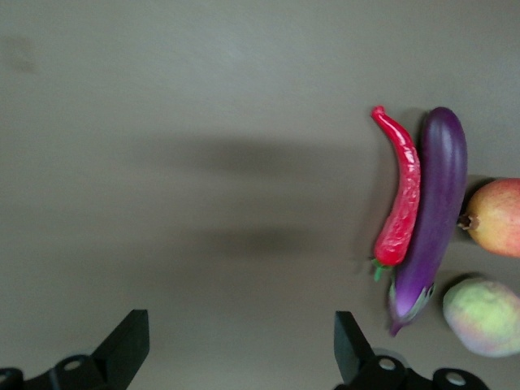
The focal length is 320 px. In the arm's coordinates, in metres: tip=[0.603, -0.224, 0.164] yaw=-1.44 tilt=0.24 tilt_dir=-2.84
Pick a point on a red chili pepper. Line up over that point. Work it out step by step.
Red chili pepper: at (400, 199)
Spot straight below the gripper: (245, 208)
Gap right in the image ≈ 0.152 m
Gap up in the image ≈ 0.010 m
Image right, in the arm's axes = (cos(yaw), sin(yaw)) = (cos(-1.44), sin(-1.44)) = (0.130, -0.991)
Image up, in the arm's axes = (-sin(yaw), cos(yaw)) = (0.991, 0.130)
Move = gap right * image right + gap up * image up = 0.152 * (0.130, -0.991) + 0.010 * (0.991, 0.130) = (0.030, -0.149) m
Target = tip + move = (0.603, -0.224) + (0.030, -0.149) = (0.633, -0.373) m
Distance to move = sqrt(0.030^2 + (-0.149)^2) = 0.152 m
Lined up before moving (within 0.02 m)? 0.152 >= 0.02, so no
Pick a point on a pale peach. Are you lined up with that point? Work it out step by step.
Pale peach: at (486, 316)
Spot straight below the gripper: (245, 208)
Gap right in the image ≈ 0.232 m
Gap up in the image ≈ -0.099 m
Image right, in the arm's axes = (cos(yaw), sin(yaw)) = (cos(-1.44), sin(-1.44)) = (0.130, -0.991)
Image up, in the arm's axes = (-sin(yaw), cos(yaw)) = (0.991, 0.130)
Move = gap right * image right + gap up * image up = 0.232 * (0.130, -0.991) + (-0.099) * (0.991, 0.130) = (-0.068, -0.243) m
Target = tip + move = (0.603, -0.224) + (-0.068, -0.243) = (0.535, -0.467) m
Distance to move = sqrt((-0.068)^2 + (-0.243)^2) = 0.252 m
Lined up (within 0.02 m)? 0.252 >= 0.02, so no
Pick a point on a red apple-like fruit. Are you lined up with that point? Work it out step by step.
Red apple-like fruit: at (496, 218)
Spot straight below the gripper: (245, 208)
Gap right in the image ≈ 0.232 m
Gap up in the image ≈ -0.001 m
Image right, in the arm's axes = (cos(yaw), sin(yaw)) = (cos(-1.44), sin(-1.44)) = (0.130, -0.991)
Image up, in the arm's axes = (-sin(yaw), cos(yaw)) = (0.991, 0.130)
Move = gap right * image right + gap up * image up = 0.232 * (0.130, -0.991) + (-0.001) * (0.991, 0.130) = (0.029, -0.230) m
Target = tip + move = (0.603, -0.224) + (0.029, -0.230) = (0.632, -0.454) m
Distance to move = sqrt(0.029^2 + (-0.230)^2) = 0.232 m
Lined up (within 0.02 m)? 0.232 >= 0.02, so no
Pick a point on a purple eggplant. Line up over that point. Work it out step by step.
Purple eggplant: at (431, 219)
Spot straight below the gripper: (245, 208)
Gap right in the image ≈ 0.178 m
Gap up in the image ≈ -0.006 m
Image right, in the arm's axes = (cos(yaw), sin(yaw)) = (cos(-1.44), sin(-1.44)) = (0.130, -0.991)
Image up, in the arm's axes = (-sin(yaw), cos(yaw)) = (0.991, 0.130)
Move = gap right * image right + gap up * image up = 0.178 * (0.130, -0.991) + (-0.006) * (0.991, 0.130) = (0.017, -0.177) m
Target = tip + move = (0.603, -0.224) + (0.017, -0.177) = (0.620, -0.401) m
Distance to move = sqrt(0.017^2 + (-0.177)^2) = 0.178 m
Lined up before moving (within 0.02 m)? 0.178 >= 0.02, so no
